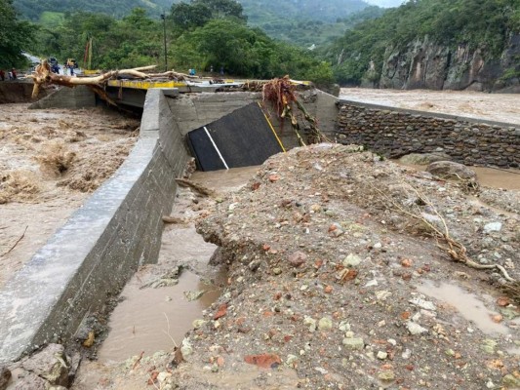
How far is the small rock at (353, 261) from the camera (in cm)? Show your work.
Endpoints: (343, 260), (361, 260)
Physical span ≈ 13.4 cm
Span in pixels = 361 - 343 = 18 px
Focal length ≈ 420 px
Depth = focal length × physical span / span in pixels = 420 × 13.4 / 18 = 312.7 cm
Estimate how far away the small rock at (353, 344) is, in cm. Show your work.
Endpoints: (342, 343), (364, 343)
Physical span ≈ 13.1 cm
Span in pixels = 364 - 342 = 22 px
Depth = focal length × physical span / span in pixels = 420 × 13.1 / 22 = 250.1 cm
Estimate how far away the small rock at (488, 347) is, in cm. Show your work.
Endpoints: (489, 338), (489, 353)
Physical span ≈ 8.9 cm
Span in pixels = 353 - 338 = 15 px
Depth = focal length × physical span / span in pixels = 420 × 8.9 / 15 = 249.2 cm
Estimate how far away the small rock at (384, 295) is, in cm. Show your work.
Endpoints: (375, 294), (391, 293)
Physical span ≈ 11.1 cm
Span in pixels = √((391 - 375)² + (294 - 293)²) = 16 px
Depth = focal length × physical span / span in pixels = 420 × 11.1 / 16 = 291.4 cm
